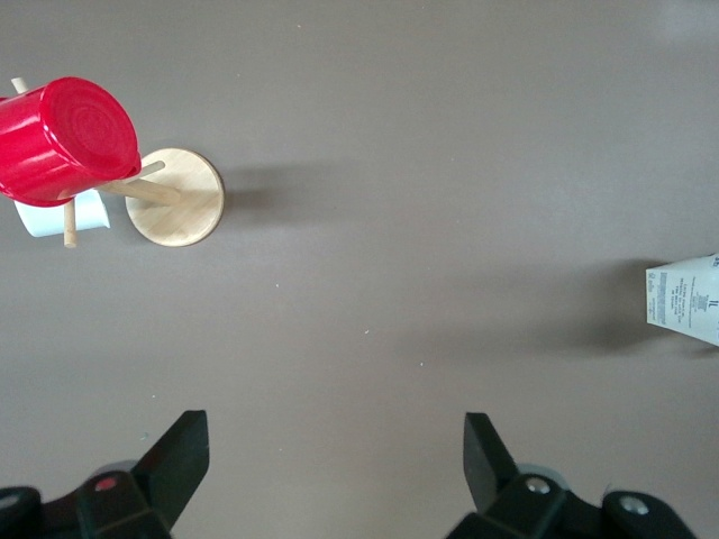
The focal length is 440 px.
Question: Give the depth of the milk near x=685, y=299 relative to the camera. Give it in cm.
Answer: 49.1 cm

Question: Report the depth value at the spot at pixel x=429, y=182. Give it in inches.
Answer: 21.9 in

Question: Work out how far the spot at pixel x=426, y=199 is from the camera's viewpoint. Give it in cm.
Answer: 55.8 cm

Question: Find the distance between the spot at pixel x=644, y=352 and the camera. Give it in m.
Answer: 0.564 m

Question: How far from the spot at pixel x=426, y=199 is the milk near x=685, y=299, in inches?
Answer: 12.6 in

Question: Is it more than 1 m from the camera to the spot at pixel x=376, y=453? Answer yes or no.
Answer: no

